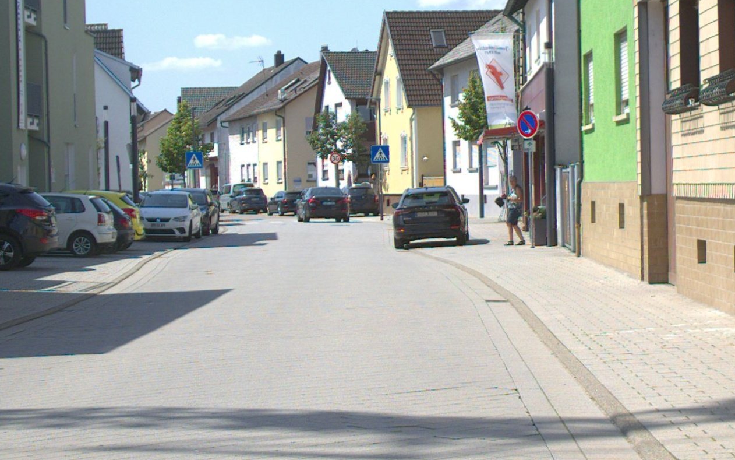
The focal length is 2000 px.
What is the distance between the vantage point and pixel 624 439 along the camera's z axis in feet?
38.2

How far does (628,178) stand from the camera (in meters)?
32.8

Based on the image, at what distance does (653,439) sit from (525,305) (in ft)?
45.1

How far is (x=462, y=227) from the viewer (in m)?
48.3

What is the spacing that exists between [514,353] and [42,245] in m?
21.3

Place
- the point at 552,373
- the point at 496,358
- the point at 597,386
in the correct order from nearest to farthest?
1. the point at 597,386
2. the point at 552,373
3. the point at 496,358

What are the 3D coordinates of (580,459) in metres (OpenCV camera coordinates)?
(1.15, 1.23, 10.75)

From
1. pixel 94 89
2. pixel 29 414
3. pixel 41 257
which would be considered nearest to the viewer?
pixel 29 414

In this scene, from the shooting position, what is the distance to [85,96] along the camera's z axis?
62.2m

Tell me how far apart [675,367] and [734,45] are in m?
6.21

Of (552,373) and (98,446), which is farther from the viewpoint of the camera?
(552,373)

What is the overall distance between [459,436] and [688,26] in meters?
16.7

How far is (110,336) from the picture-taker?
20580mm

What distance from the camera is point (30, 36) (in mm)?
53932

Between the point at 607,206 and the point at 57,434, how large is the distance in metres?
24.5

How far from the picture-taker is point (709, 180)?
912 inches

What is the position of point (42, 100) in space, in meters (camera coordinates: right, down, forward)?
(-8.98, -3.56, 55.19)

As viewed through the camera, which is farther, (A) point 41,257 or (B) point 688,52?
(A) point 41,257

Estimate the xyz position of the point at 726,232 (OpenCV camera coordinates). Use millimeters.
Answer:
(3987, 35, 22152)

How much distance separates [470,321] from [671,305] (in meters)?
2.56

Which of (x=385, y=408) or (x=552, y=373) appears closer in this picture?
(x=385, y=408)

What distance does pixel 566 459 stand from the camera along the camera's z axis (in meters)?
10.8

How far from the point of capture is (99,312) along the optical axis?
25368mm
